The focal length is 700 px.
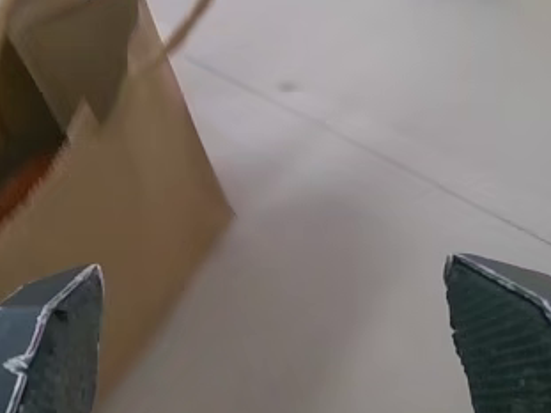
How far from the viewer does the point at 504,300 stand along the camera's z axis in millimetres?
87

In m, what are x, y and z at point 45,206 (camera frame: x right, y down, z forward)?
(-0.076, 0.000, 0.225)

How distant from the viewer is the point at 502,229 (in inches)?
12.25

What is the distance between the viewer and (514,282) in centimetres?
8.6

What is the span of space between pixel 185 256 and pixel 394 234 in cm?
9.4

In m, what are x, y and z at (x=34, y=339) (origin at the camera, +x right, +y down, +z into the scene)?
(-0.025, 0.014, 0.070)

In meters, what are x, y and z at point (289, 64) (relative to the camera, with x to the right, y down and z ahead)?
(0.008, -0.086, 0.429)

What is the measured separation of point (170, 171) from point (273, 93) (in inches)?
5.68

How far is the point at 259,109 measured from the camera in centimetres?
40.7

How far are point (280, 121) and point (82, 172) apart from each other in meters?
0.177

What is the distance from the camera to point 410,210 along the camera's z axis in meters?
0.330

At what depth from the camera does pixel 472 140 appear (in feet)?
1.156

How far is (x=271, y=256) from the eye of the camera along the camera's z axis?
0.327 m

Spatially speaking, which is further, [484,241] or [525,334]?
[484,241]

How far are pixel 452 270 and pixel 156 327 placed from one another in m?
0.220

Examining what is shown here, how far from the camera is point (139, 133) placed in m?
0.261

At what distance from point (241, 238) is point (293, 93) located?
111mm

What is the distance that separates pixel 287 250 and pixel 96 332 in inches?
9.26

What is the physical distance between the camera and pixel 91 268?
0.306ft
